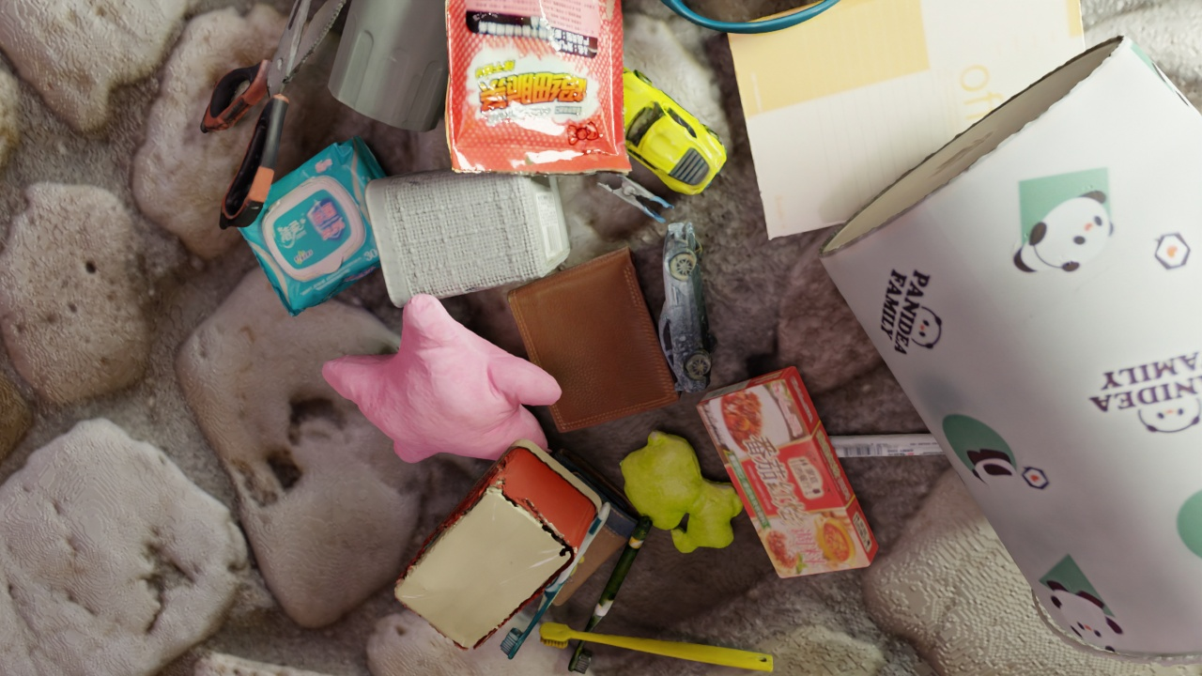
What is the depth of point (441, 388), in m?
0.62
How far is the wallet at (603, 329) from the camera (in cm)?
64.6
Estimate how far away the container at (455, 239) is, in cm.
61.3
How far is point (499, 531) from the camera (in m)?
0.61
